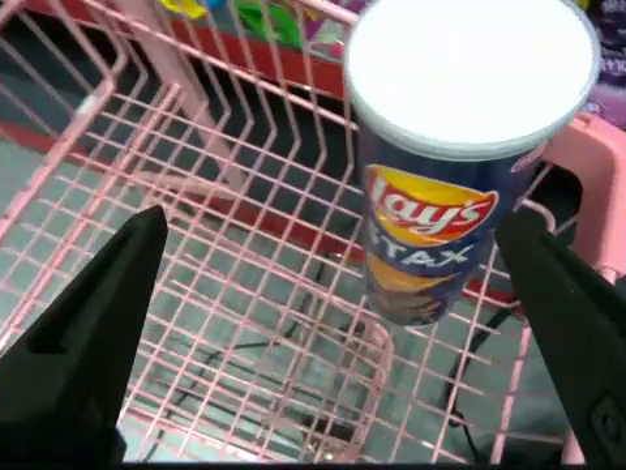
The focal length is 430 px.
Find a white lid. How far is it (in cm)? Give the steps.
Position in the image: (472, 71)
Edges: (346, 80), (595, 80)
Size in the image = 595 - 346 = 249 px
True size ≈ 6.7 cm
Depth = focal length * true size / size in the image = 430 * 6.7 / 249 = 11.6 cm
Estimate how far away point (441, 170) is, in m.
0.122
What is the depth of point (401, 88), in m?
0.119
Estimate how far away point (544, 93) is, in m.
0.115
